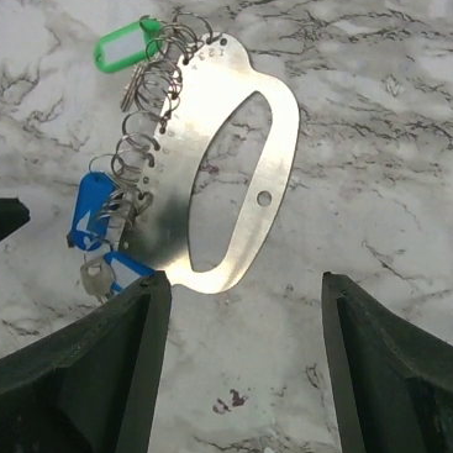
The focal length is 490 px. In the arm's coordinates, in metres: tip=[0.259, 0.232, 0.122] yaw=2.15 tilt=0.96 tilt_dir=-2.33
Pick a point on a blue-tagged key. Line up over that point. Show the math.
Blue-tagged key: at (89, 228)
Going straight down, the gripper lands at: (317, 270)
Offset right in the picture: about -0.138 m
Offset up in the picture: about 0.027 m
Picture right, in the arm's axes = (cos(yaw), sin(yaw)) = (cos(2.15), sin(2.15)) = (-0.547, 0.837)
Picture up, in the arm's axes = (-sin(yaw), cos(yaw)) = (-0.837, -0.547)
Move = offset right * picture right + offset up * picture up = -0.138 * (-0.547, 0.837) + 0.027 * (-0.837, -0.547) = (0.053, -0.130) m
Goal = tip + move = (0.259, 0.232) + (0.053, -0.130) = (0.312, 0.102) m
Length of the move = sqrt(0.053^2 + (-0.130)^2) = 0.140 m
Lined up to begin with (within 0.02 m)? 0.140 >= 0.02, so no
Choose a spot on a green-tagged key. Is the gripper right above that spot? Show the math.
Green-tagged key: at (127, 46)
Going straight down, the gripper lands at: (317, 270)
Offset right in the picture: about -0.108 m
Offset up in the picture: about 0.133 m
Picture right, in the arm's axes = (cos(yaw), sin(yaw)) = (cos(2.15), sin(2.15)) = (-0.547, 0.837)
Picture up, in the arm's axes = (-sin(yaw), cos(yaw)) = (-0.837, -0.547)
Move = offset right * picture right + offset up * picture up = -0.108 * (-0.547, 0.837) + 0.133 * (-0.837, -0.547) = (-0.052, -0.163) m
Goal = tip + move = (0.259, 0.232) + (-0.052, -0.163) = (0.207, 0.069) m
Length of the move = sqrt((-0.052)^2 + (-0.163)^2) = 0.171 m
Lined up (within 0.02 m)? 0.171 >= 0.02, so no
